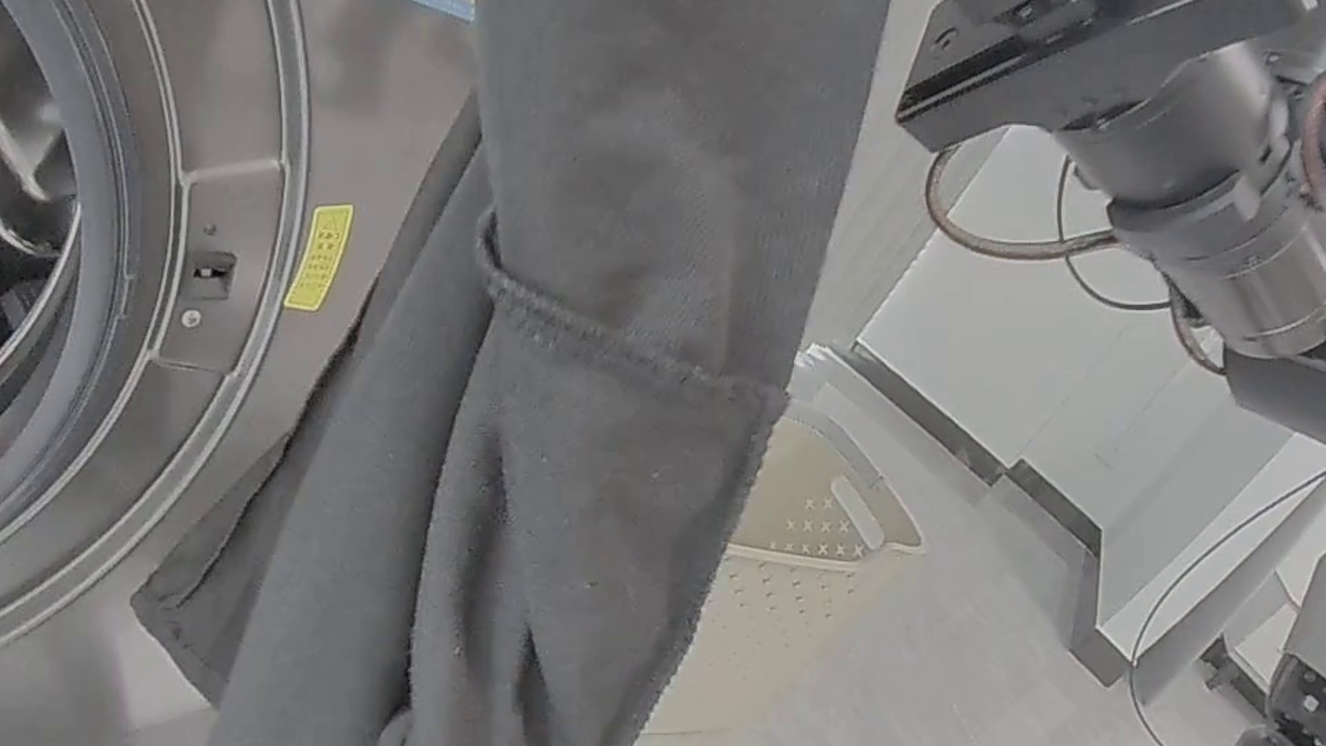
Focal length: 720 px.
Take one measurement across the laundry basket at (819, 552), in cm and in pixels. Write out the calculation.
True span ≈ 34.7 cm
Edge pixels: (748, 721), (860, 457)
Span in the image = √((860 - 748)² + (721 - 457)²) = 287 px
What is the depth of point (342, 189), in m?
0.277
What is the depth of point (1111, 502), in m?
2.387
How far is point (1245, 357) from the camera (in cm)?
21.3
